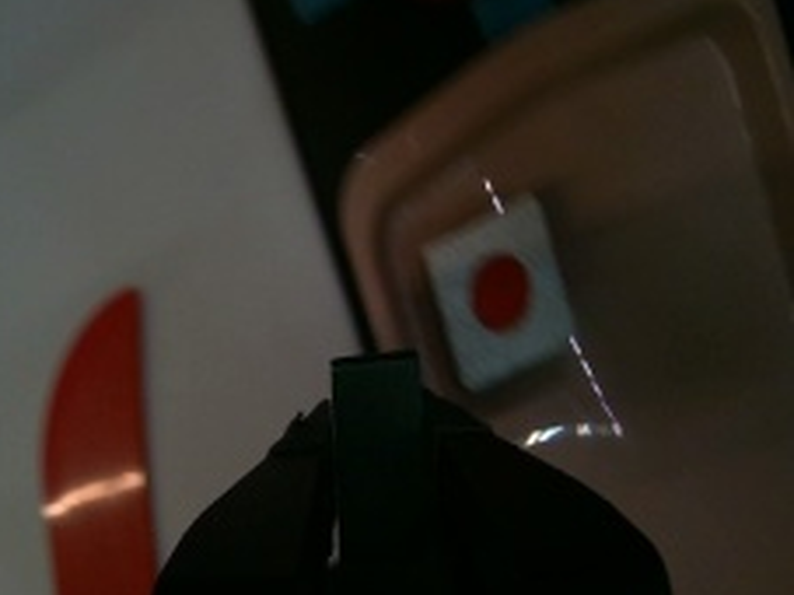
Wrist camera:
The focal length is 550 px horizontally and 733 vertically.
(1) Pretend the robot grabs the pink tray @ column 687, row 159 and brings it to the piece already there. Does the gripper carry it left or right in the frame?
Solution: Left.
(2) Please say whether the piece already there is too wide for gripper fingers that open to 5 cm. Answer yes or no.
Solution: No.
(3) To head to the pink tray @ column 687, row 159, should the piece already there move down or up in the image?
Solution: Up.
